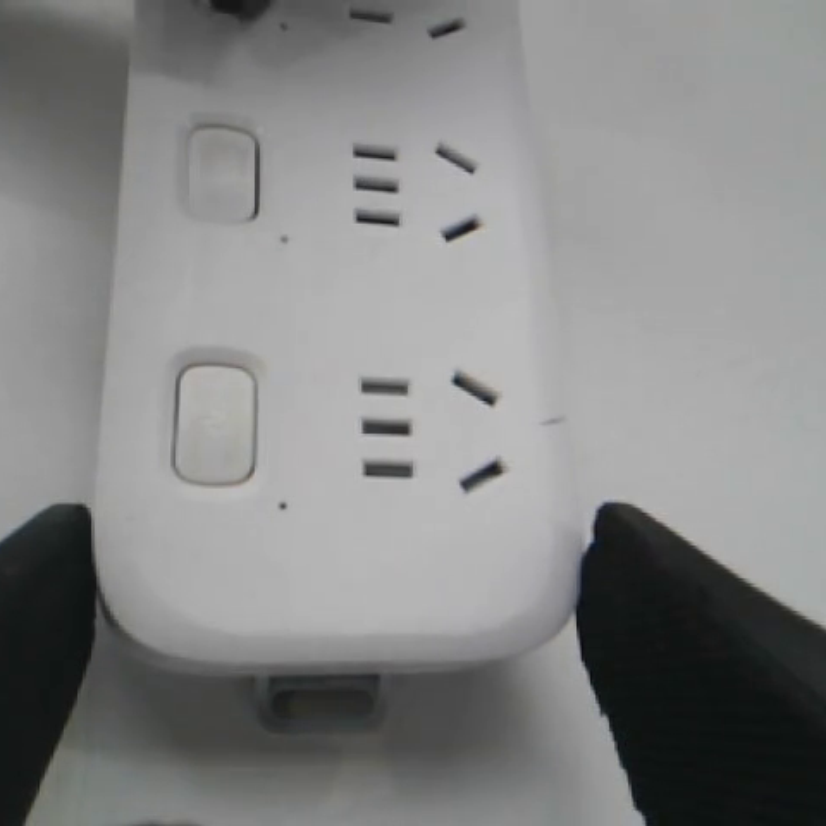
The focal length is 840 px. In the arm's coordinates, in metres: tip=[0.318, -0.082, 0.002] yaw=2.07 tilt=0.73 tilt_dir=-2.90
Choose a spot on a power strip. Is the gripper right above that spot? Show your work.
Power strip: at (339, 570)
Where the gripper would land: (347, 600)
Gap right in the image ≈ -0.004 m
Gap up in the image ≈ 0.002 m
Image right, in the arm's axes = (cos(yaw), sin(yaw)) = (cos(2.07), sin(2.07)) = (-0.479, 0.878)
Image up, in the arm's axes = (-sin(yaw), cos(yaw)) = (-0.878, -0.479)
Move = gap right * image right + gap up * image up = -0.004 * (-0.479, 0.878) + 0.002 * (-0.878, -0.479) = (0.000, -0.004) m
New position = tip + move = (0.318, -0.082) + (0.000, -0.004) = (0.318, -0.086) m
Distance to move = sqrt(0.000^2 + (-0.004)^2) = 0.004 m
Lined up (within 0.02 m)? 0.004 < 0.02, so yes
